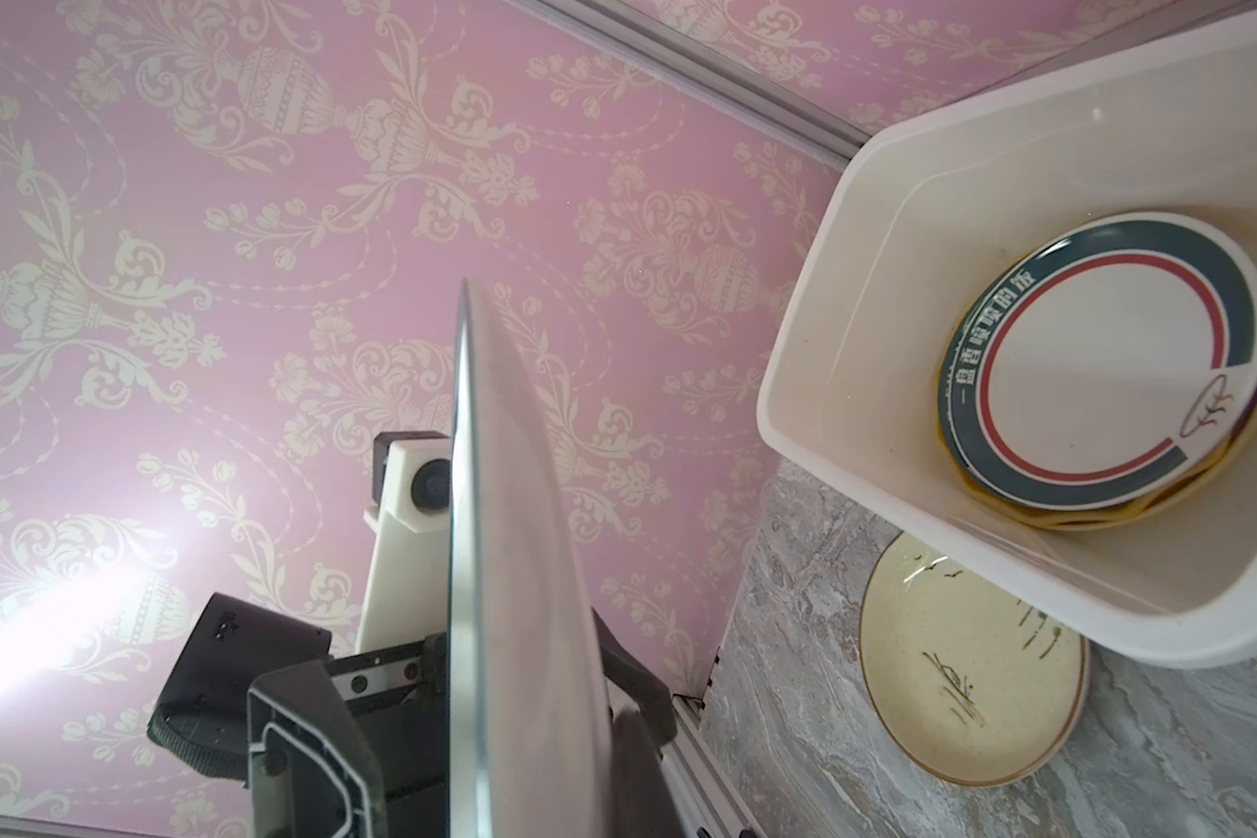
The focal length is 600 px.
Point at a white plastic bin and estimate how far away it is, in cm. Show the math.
Location: (1256, 124)
Endpoints: (1091, 61), (1091, 638)
Size in pixels = 638 - 61 = 577 px
True size ≈ 25.3 cm
Distance = focal length * true size / size in pixels = 600 * 25.3 / 577 = 26.3 cm
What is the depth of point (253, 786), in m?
0.187
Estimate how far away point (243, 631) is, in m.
0.275
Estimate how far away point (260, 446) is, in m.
0.678
